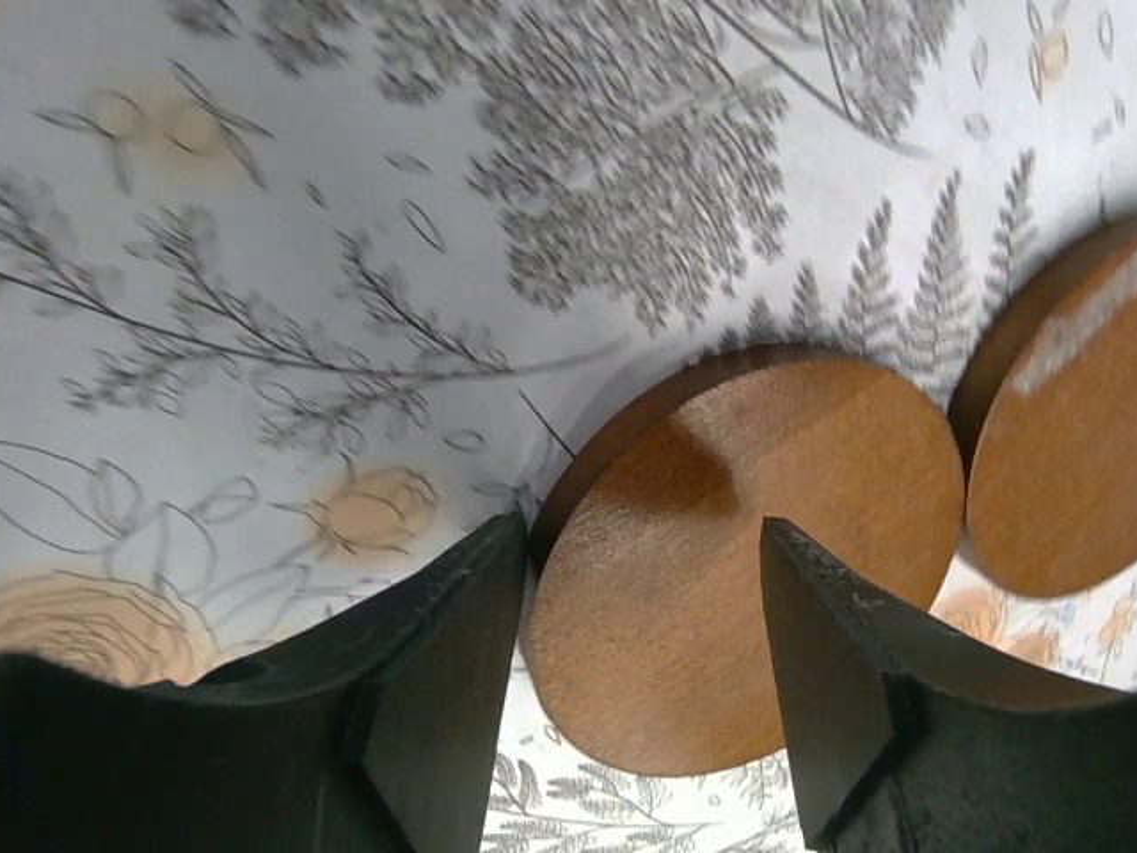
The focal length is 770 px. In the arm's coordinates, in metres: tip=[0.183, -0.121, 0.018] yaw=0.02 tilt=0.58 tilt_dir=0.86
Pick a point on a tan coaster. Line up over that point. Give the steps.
Tan coaster: pixel (789, 434)
Spot straight below the gripper: (638, 529)
Offset right in the image ≈ 0.032 m
Offset up in the image ≈ 0.015 m
Image right, in the arm's axes = (cos(yaw), sin(yaw)) = (cos(0.02), sin(0.02)) = (1.000, 0.020)
Image up, in the arm's axes = (-sin(yaw), cos(yaw)) = (-0.020, 1.000)
Move = offset right × image right + offset up × image up = 0.032 × (1.000, 0.020) + 0.015 × (-0.020, 1.000) = (0.032, 0.016) m
Goal = tip + move = (0.183, -0.121) + (0.032, 0.016) = (0.215, -0.105) m
Distance to move = √(0.032² + 0.016²) = 0.036 m
Lined up to begin with (within 0.02 m)? 0.036 ≥ 0.02, so no
